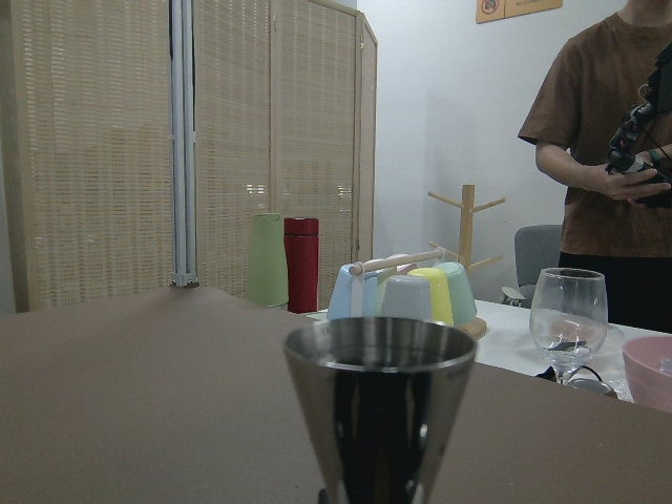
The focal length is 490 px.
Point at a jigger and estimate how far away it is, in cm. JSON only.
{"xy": [379, 382], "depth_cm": 10.8}
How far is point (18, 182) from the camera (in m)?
1.12
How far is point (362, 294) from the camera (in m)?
0.68
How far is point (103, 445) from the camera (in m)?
0.34
